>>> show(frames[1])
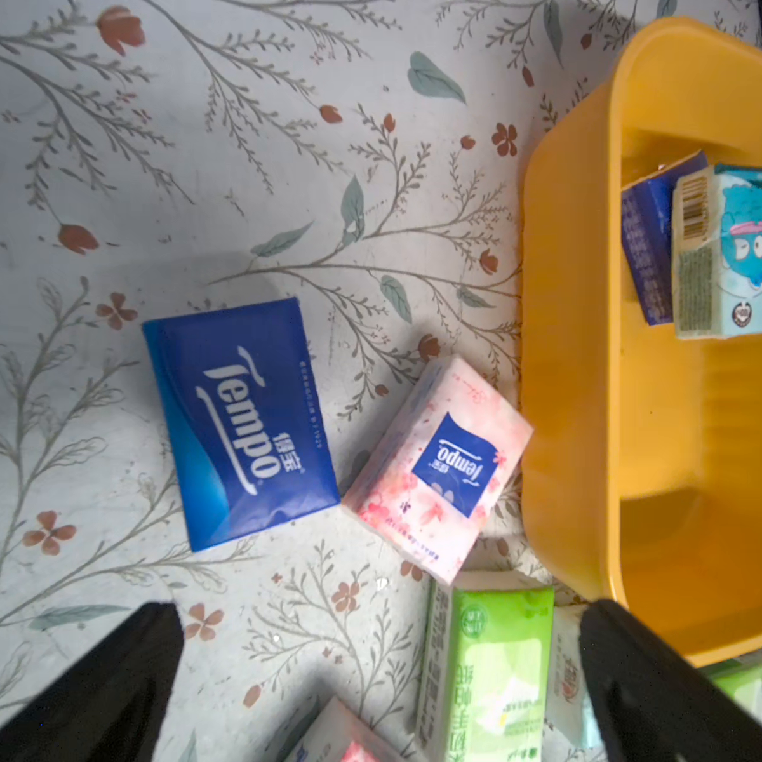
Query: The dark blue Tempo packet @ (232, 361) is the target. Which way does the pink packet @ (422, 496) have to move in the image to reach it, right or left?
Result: left
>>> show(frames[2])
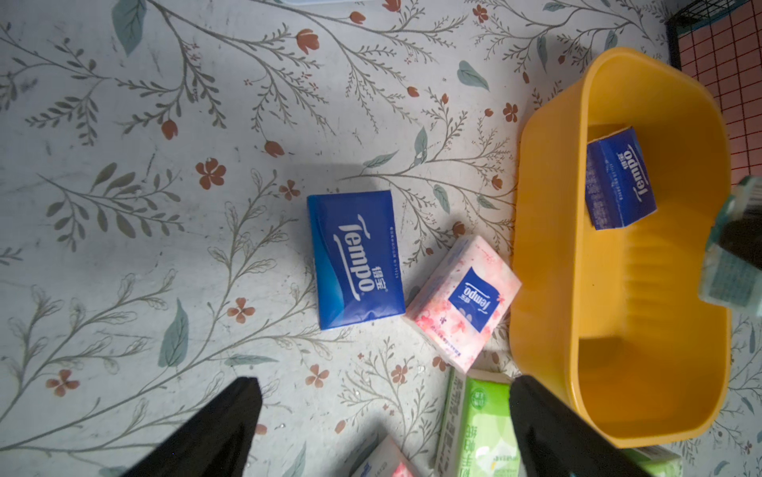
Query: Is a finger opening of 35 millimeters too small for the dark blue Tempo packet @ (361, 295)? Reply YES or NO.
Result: YES
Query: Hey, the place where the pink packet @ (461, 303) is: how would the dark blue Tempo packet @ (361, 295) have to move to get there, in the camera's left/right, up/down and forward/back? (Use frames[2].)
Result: right: 65 millimeters / down: 9 millimeters / forward: 19 millimeters
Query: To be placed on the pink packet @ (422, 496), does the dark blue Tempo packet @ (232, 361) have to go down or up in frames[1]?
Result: down
